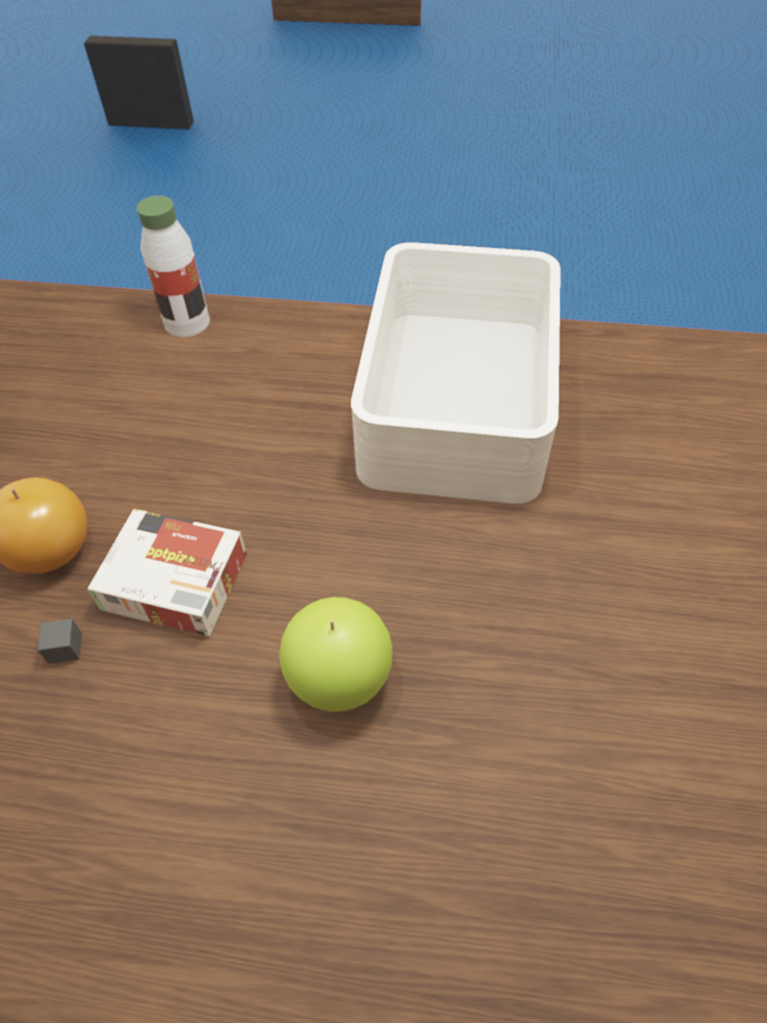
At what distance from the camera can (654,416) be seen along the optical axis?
2.161ft

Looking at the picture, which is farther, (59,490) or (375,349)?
(375,349)

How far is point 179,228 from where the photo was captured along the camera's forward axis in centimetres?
66.2

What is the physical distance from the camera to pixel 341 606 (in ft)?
1.580

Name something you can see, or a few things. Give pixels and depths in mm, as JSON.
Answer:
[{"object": "bottle", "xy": [172, 268], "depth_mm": 671}, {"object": "box", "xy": [169, 571], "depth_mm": 537}]

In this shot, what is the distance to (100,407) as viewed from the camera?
0.677 m

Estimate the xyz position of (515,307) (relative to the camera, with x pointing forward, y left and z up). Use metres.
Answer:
(0.714, -0.122, 0.188)

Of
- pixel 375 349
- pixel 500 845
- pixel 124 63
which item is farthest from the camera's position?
pixel 124 63

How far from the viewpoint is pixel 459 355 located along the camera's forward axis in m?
0.704

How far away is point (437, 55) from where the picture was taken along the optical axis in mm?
3105

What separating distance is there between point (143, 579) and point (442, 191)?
2287 mm

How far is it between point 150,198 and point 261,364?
163 millimetres

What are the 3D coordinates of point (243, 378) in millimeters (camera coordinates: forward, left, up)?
(695, 125, 119)

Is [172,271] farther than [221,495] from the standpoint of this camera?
Yes

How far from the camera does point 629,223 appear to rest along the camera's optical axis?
2.392 metres

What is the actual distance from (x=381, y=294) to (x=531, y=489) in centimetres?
20.5

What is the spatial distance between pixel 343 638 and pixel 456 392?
0.290 metres

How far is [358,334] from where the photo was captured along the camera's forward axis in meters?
0.728
